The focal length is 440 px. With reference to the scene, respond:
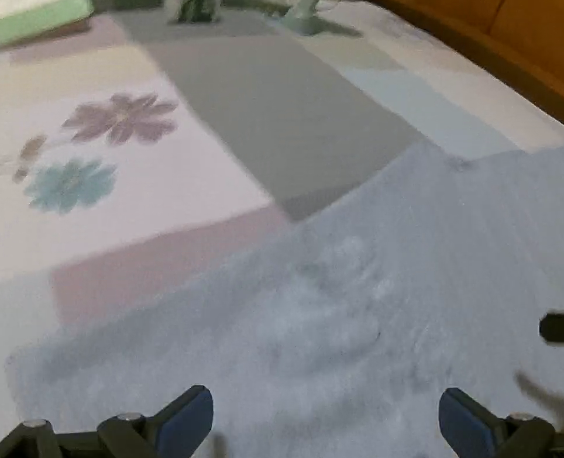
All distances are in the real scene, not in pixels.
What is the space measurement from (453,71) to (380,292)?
0.648m

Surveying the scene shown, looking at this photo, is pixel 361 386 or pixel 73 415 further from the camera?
pixel 361 386

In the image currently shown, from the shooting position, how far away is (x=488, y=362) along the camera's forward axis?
0.809 feet

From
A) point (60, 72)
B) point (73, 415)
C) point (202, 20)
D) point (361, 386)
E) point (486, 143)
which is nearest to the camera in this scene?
point (73, 415)

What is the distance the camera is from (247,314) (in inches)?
9.05

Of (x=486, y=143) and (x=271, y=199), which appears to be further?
(x=486, y=143)

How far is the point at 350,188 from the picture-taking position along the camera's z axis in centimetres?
36.3

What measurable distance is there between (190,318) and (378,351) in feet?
0.343

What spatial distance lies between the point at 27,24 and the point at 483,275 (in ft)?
2.104

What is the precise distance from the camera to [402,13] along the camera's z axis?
1.000 meters

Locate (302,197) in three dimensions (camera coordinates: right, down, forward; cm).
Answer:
(1.6, -2.5, 34.0)

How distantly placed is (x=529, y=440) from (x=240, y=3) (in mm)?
793

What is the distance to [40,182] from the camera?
0.299 m

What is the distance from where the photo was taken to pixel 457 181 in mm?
403

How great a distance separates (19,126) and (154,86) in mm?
151

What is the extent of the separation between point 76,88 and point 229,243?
279 mm

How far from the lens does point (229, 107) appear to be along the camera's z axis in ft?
1.413

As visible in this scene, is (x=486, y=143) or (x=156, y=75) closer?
(x=156, y=75)

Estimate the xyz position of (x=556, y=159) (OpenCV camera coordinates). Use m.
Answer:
(0.349, -0.102, 0.484)

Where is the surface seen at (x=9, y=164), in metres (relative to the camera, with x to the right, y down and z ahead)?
(-0.225, -0.061, 0.308)

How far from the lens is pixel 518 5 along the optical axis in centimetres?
76.9

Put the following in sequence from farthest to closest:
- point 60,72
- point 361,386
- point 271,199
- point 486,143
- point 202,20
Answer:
point 202,20
point 486,143
point 60,72
point 271,199
point 361,386

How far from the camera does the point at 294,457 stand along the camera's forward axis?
0.181 meters
